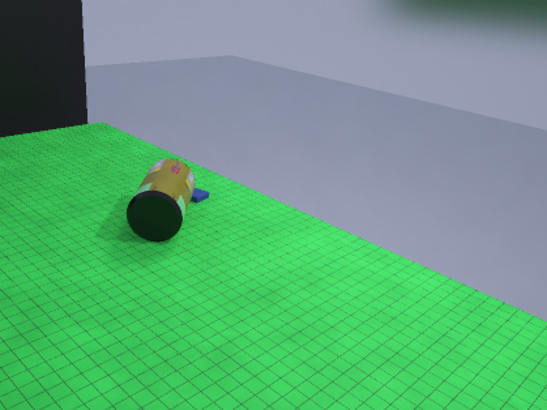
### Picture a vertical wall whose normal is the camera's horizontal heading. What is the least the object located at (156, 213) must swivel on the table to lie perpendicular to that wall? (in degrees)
~3°.

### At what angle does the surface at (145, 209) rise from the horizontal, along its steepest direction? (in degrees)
~90°.

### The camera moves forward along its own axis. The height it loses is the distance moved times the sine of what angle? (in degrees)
~23°.

